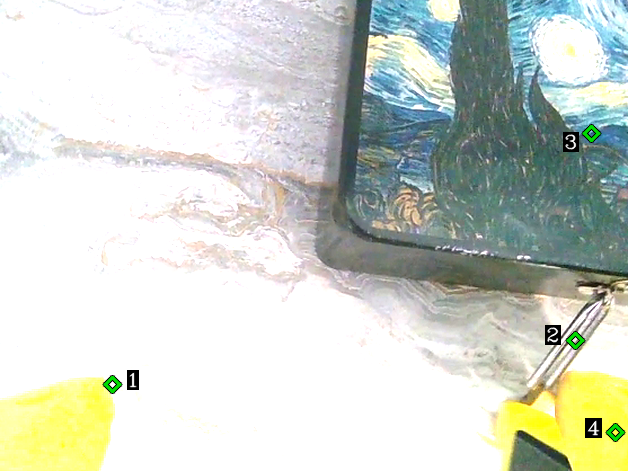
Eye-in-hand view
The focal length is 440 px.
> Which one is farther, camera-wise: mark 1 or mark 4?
mark 1
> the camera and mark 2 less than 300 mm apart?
yes
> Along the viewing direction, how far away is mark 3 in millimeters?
167 mm
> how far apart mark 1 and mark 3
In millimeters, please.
234 mm
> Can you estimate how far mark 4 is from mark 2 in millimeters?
144 mm
